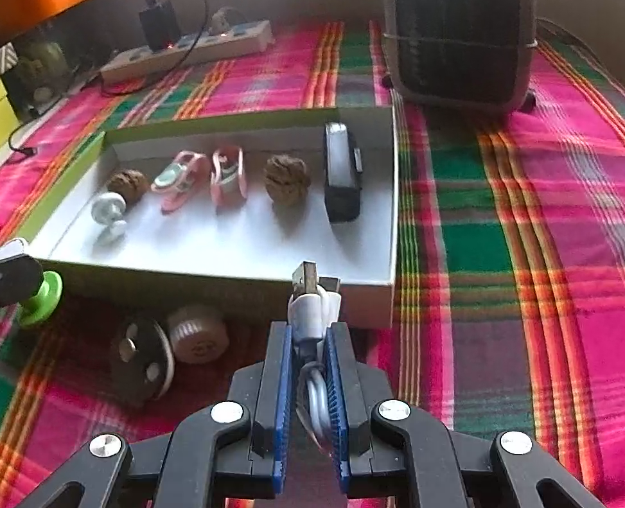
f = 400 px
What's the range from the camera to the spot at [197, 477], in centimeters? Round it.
6 cm
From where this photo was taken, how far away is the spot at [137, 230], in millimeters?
251 mm
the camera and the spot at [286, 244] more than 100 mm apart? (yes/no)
yes
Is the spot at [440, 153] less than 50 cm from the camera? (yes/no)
yes
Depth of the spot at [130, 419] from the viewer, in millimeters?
164 mm
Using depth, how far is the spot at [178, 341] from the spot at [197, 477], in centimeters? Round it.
11 cm
